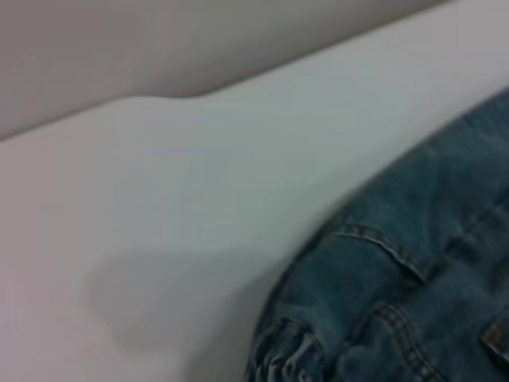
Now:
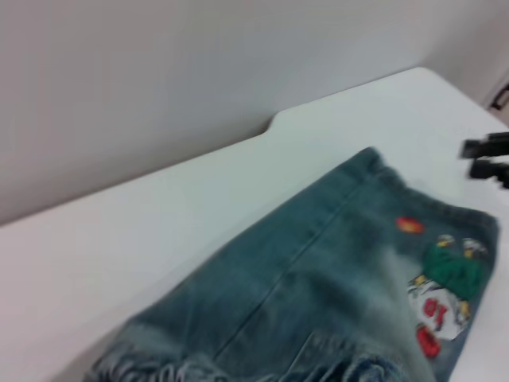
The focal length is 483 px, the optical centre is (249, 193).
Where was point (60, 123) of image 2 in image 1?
out of view
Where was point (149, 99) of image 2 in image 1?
out of view
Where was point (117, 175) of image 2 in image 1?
[322, 31]
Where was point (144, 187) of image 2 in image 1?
[356, 43]
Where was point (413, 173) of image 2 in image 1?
out of view
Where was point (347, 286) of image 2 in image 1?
out of view
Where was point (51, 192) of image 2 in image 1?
[253, 53]
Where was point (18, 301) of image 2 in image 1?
[231, 167]
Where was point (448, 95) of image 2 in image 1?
out of view
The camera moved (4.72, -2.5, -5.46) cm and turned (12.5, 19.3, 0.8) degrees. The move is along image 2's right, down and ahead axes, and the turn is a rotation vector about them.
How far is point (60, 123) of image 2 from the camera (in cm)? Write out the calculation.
Match in image 1: out of view, so can't triangulate
Depth by eye: about 37.6 cm
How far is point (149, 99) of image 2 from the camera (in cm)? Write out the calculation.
Match in image 1: out of view, so can't triangulate
Depth by eye: about 42.4 cm
